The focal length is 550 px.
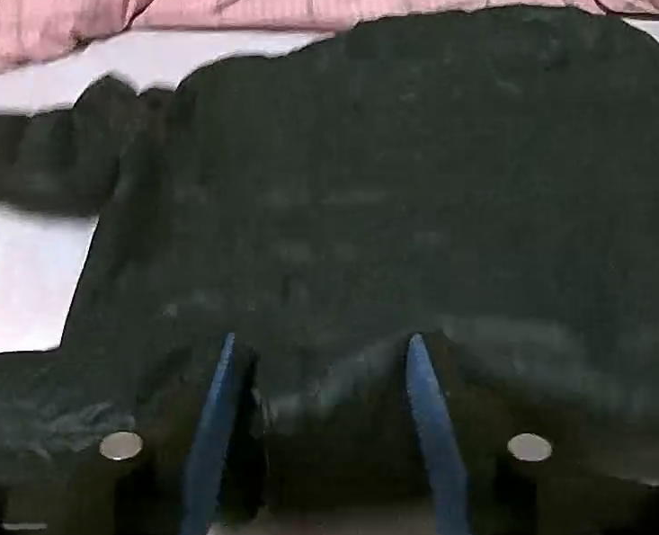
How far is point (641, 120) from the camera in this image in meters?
0.388

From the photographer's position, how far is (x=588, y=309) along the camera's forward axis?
24.3 centimetres

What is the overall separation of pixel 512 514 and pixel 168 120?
0.385m

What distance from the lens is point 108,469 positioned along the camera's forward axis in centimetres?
7.4

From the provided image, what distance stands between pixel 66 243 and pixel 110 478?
0.298 metres

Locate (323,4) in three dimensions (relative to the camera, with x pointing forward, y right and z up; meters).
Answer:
(0.596, -0.006, 0.307)

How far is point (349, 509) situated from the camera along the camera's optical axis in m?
0.196

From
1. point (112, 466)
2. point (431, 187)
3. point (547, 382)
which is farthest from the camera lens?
point (431, 187)

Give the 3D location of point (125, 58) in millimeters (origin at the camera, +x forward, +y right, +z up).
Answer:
(594, -245, 245)

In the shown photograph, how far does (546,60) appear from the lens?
1.538ft

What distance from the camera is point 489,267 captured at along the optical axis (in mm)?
272

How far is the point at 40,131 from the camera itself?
36.7 centimetres

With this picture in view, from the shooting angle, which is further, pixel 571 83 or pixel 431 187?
pixel 571 83

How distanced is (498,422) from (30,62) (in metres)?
0.726

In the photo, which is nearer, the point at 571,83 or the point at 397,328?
the point at 397,328

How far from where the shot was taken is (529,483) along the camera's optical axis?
72 mm

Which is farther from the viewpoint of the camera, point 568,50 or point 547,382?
point 568,50

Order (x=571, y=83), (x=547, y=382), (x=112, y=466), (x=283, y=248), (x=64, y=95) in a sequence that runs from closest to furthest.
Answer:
(x=112, y=466) < (x=547, y=382) < (x=283, y=248) < (x=571, y=83) < (x=64, y=95)

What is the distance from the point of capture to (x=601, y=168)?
0.335m

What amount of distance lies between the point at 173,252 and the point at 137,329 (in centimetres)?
5.8

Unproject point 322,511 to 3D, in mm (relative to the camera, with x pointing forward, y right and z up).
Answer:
(196, -2, -93)

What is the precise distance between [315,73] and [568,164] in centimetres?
24.8

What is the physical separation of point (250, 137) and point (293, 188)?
7.9cm
